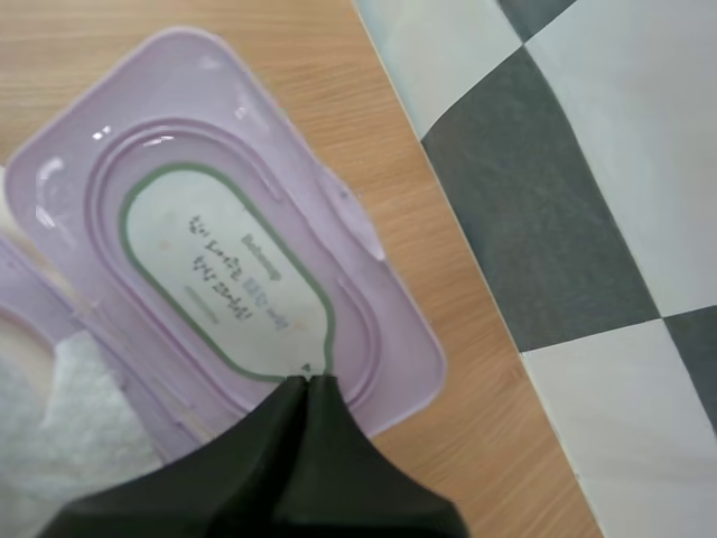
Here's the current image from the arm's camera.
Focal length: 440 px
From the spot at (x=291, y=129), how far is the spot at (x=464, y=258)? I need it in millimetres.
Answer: 132 millimeters
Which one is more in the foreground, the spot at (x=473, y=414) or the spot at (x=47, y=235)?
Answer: The spot at (x=47, y=235)
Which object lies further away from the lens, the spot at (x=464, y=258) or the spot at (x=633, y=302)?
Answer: The spot at (x=464, y=258)
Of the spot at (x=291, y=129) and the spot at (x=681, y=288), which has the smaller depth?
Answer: The spot at (x=681, y=288)
